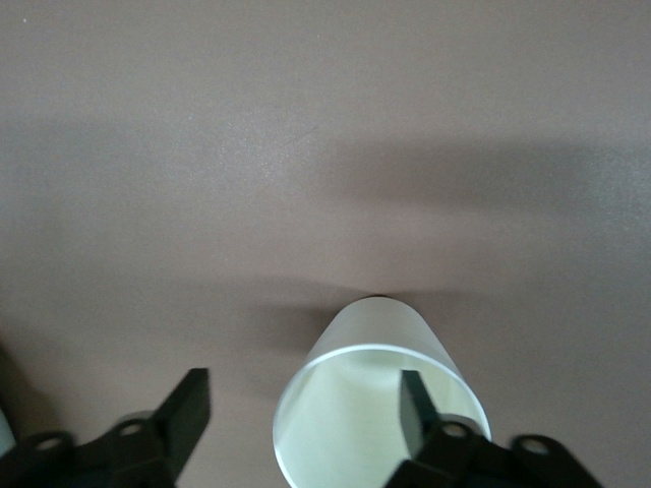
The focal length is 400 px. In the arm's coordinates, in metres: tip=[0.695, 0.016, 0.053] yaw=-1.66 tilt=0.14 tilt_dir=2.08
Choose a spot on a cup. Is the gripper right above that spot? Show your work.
Cup: pixel (338, 432)
Going straight down, the gripper lands at: (304, 397)
Gap right in the image ≈ 0.013 m
Gap up in the image ≈ -0.023 m
Image right, in the arm's axes = (cos(yaw), sin(yaw)) = (cos(-1.66), sin(-1.66)) = (-0.089, -0.996)
Image up, in the arm's axes = (-sin(yaw), cos(yaw)) = (0.996, -0.089)
Move = gap right · image right + gap up · image up = 0.013 · (-0.089, -0.996) + (-0.023) · (0.996, -0.089) = (-0.024, -0.011) m
Goal = tip + move = (0.695, 0.016) + (-0.024, -0.011) = (0.671, 0.005) m
Distance to move = √((-0.024)² + (-0.011)²) = 0.026 m
Lined up (within 0.02 m)? 0.026 ≥ 0.02, so no
